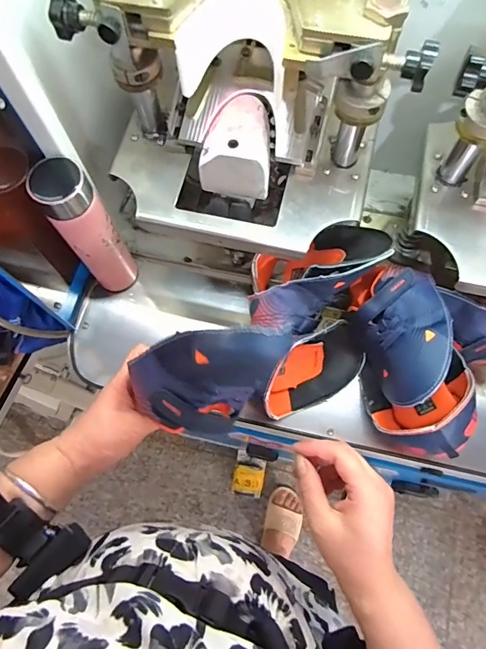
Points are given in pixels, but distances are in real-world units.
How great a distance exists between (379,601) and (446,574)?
114.6cm

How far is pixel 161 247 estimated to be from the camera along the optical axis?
2.266 feet

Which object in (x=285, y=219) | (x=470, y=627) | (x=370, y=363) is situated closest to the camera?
(x=285, y=219)

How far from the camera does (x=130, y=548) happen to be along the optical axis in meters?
0.361

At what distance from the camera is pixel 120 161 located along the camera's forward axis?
539 millimetres

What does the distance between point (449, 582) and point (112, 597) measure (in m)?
1.294

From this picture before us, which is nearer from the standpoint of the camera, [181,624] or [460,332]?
[181,624]

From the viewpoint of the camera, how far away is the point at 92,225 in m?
0.519

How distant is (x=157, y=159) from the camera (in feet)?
1.800

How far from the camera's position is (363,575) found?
13.00 inches

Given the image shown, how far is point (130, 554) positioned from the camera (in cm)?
35.4

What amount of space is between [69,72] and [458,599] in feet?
5.069

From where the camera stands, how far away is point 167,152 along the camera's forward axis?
1.801 feet

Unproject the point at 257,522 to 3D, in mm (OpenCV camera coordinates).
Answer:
(45, 617, 1282)

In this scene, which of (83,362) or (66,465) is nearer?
(66,465)

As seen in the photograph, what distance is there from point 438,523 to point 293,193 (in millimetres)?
1200

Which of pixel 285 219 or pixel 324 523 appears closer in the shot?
pixel 324 523

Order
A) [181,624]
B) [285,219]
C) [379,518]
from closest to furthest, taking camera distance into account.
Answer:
1. [181,624]
2. [379,518]
3. [285,219]

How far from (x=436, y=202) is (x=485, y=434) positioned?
0.346 meters

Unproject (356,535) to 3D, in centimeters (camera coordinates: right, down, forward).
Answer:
(9.2, 17.1, 33.4)

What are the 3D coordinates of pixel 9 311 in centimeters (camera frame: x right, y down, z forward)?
(-47.9, -2.4, 86.5)

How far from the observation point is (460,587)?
120.8cm

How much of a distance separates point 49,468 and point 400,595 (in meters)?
0.323
